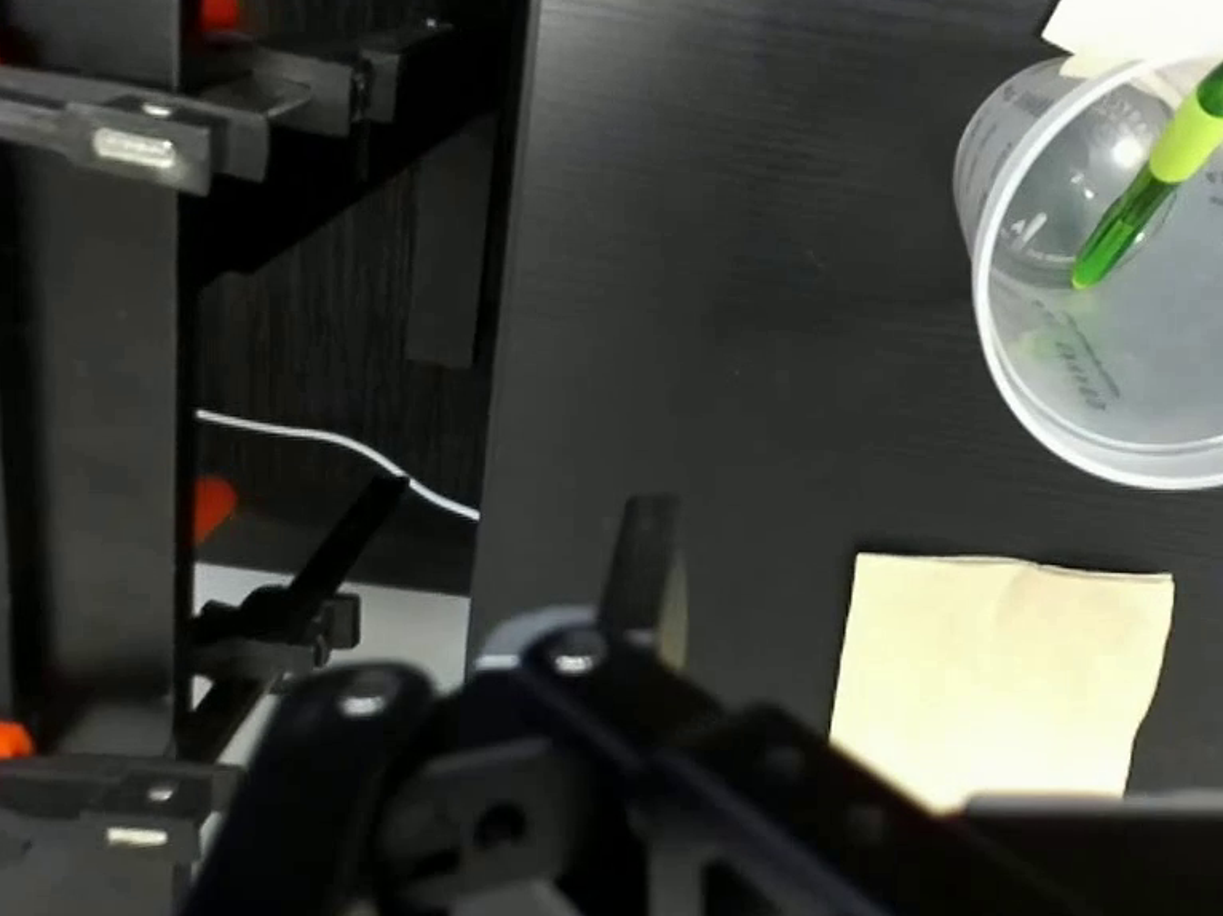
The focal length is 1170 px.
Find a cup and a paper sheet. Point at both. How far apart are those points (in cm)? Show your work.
Cup: at (1182, 465), depth ≈ 25.1 cm
Paper sheet: at (1006, 674), depth ≈ 39.8 cm
Gap in the image plane ≈ 7.9 cm
Depth gap = 39.8 - 25.1 = 14.7 cm
Total distance = sqrt(gap in the image plane^2 + depth gap^2) = sqrt(7.9^2 + 14.7^2) = 16.7 cm
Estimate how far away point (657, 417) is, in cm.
36.3
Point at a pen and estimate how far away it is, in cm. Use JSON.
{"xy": [1169, 168], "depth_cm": 25.0}
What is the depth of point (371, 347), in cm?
125.4
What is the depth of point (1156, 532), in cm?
38.0
